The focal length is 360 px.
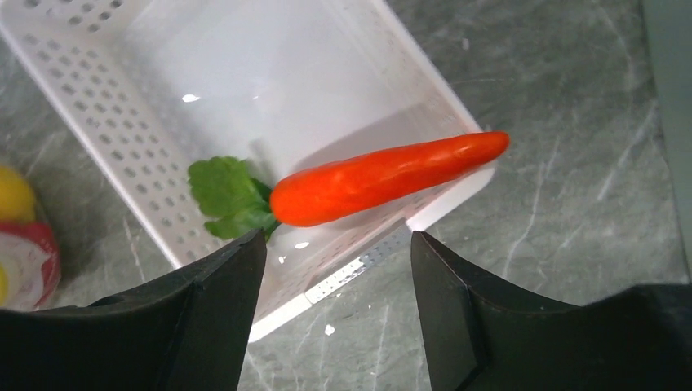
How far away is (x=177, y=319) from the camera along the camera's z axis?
7.5 cm

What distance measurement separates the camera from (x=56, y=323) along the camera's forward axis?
0.146ft

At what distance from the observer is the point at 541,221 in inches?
10.87

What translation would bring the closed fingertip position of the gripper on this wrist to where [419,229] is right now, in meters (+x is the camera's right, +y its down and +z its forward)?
(0.045, 0.002, 0.059)

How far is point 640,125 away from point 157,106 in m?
0.391

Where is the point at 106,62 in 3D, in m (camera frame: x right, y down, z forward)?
(-0.213, -0.114, 0.304)

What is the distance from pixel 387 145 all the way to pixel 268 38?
5.20 inches

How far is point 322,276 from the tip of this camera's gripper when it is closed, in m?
0.091

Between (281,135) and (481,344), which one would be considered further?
(281,135)

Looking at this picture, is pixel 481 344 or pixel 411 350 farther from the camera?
pixel 411 350

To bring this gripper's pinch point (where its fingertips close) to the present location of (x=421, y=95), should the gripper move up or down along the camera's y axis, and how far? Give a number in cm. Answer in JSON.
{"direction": "up", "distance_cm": 8.8}

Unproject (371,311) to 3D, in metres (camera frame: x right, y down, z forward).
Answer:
(0.017, 0.103, 0.309)

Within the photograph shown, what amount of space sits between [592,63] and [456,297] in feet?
0.847

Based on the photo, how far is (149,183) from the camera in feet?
0.853

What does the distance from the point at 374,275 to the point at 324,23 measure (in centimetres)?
21.2

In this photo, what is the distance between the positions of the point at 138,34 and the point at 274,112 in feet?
0.474

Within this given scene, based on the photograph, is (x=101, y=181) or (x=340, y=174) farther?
(x=101, y=181)

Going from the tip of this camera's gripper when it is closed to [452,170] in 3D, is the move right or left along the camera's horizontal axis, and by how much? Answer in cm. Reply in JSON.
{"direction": "right", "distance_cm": 6.1}

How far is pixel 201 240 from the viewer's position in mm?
269

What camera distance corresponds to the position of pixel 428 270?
0.114m

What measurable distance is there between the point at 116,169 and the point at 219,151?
0.085m

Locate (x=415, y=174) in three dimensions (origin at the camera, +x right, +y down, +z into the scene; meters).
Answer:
(0.036, -0.011, 0.202)

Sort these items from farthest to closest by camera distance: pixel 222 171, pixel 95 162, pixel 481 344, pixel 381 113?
pixel 95 162 → pixel 222 171 → pixel 381 113 → pixel 481 344

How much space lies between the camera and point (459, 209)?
286 mm

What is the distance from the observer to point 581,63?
0.845 feet

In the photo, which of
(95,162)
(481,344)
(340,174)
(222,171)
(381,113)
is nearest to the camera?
(481,344)

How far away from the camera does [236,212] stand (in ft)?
0.966
